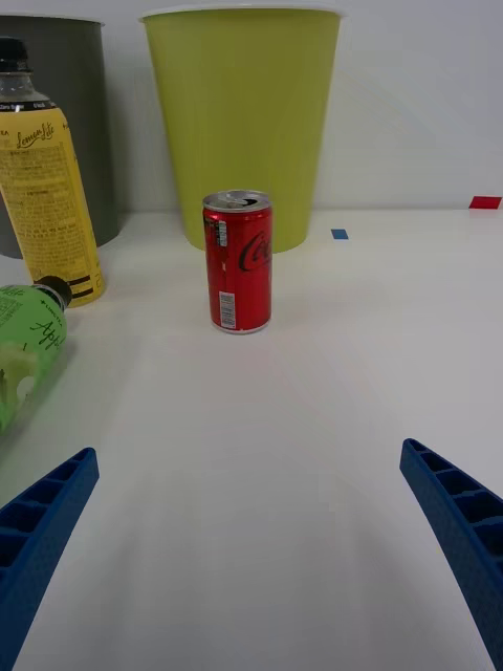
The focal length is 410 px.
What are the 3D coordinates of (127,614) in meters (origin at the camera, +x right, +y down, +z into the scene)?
(-0.052, 0.117, 0.171)

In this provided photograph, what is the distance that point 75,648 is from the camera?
6.37 inches

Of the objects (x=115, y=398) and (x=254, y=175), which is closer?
(x=115, y=398)

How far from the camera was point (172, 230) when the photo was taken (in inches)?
21.91

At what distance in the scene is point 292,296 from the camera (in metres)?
0.400

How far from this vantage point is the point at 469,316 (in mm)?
365

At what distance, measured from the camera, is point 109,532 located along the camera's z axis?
0.662 ft

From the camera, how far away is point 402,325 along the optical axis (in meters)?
0.353

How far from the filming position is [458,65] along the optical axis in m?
0.512

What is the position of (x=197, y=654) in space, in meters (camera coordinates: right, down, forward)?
(-0.021, 0.125, 0.159)

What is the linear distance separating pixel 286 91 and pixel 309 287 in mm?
184

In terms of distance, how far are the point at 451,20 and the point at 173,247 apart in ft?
1.404

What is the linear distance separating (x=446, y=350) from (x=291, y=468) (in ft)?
0.566

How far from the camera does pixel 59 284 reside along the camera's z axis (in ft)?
1.087

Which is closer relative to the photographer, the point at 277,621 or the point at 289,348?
the point at 277,621

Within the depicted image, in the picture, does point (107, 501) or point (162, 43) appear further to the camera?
point (162, 43)

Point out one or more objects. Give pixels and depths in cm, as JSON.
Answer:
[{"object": "yellow bottle", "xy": [48, 189], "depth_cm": 32.6}, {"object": "gray bin", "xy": [88, 104], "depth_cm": 43.1}, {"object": "light green bin", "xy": [245, 115], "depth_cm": 38.6}, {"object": "short red can", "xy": [239, 263], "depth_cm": 30.3}, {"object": "green plastic bottle", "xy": [23, 342], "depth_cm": 25.4}]

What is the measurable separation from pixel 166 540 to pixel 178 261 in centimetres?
33.1
